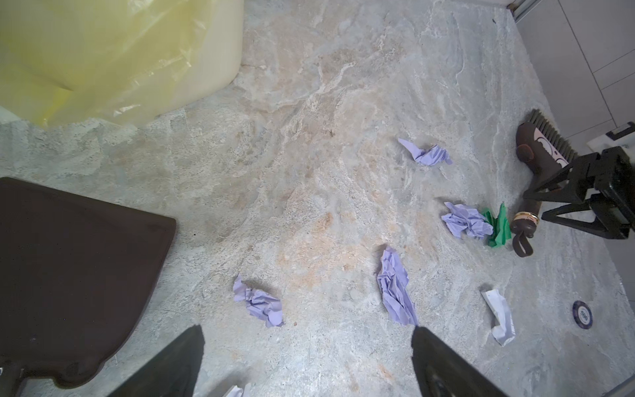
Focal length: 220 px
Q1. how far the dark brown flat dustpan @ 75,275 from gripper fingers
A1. The fingertips are 9.8 inches from the dark brown flat dustpan @ 75,275.

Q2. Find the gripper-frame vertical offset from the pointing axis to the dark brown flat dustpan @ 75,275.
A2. The up/down offset of the dark brown flat dustpan @ 75,275 from the tool axis, in the gripper's frame, is 2.2 inches down.

